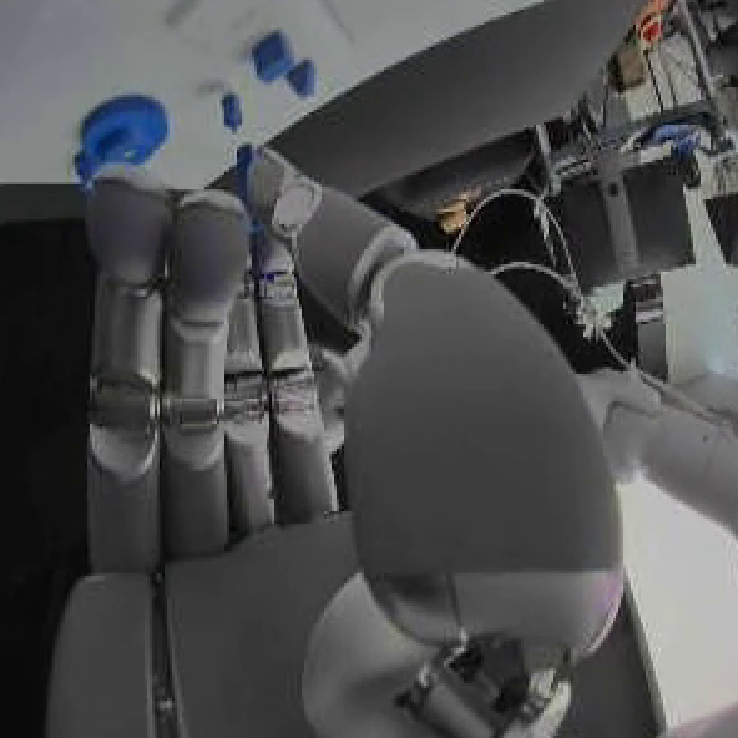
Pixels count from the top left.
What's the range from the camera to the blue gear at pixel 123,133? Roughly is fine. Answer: 15 centimetres.
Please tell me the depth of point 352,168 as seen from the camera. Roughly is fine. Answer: 47 centimetres.
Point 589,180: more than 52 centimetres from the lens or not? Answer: Yes.
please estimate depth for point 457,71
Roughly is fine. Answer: 28 centimetres.
